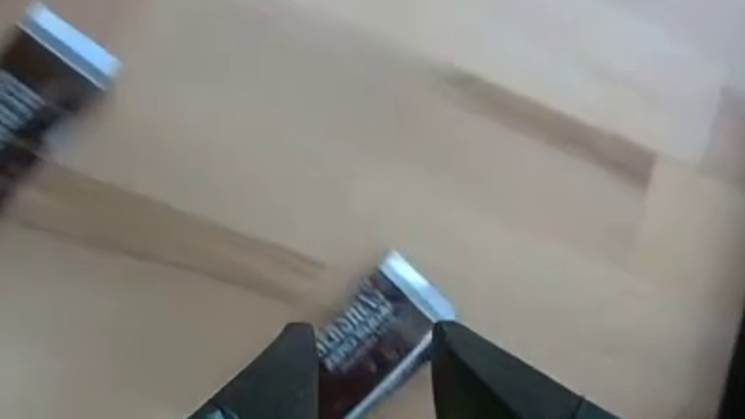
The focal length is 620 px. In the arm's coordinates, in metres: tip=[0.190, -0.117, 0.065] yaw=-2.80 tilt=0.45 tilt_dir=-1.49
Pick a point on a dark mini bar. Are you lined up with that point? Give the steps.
Dark mini bar: pixel (364, 353)
Spot straight below the gripper: (333, 329)
Gap right in the image ≈ 0.010 m
Gap up in the image ≈ -0.008 m
Image right, in the arm's axes = (cos(yaw), sin(yaw)) = (cos(-2.80), sin(-2.80)) = (-0.942, -0.335)
Image up, in the arm's axes = (-sin(yaw), cos(yaw)) = (0.335, -0.942)
Move = gap right * image right + gap up * image up = 0.010 * (-0.942, -0.335) + (-0.008) * (0.335, -0.942) = (-0.012, 0.004) m
Target = tip + move = (0.190, -0.117) + (-0.012, 0.004) = (0.178, -0.113) m
Length of the move = sqrt((-0.012)^2 + 0.004^2) = 0.013 m
Lined up (within 0.02 m)? 0.013 < 0.02, so yes
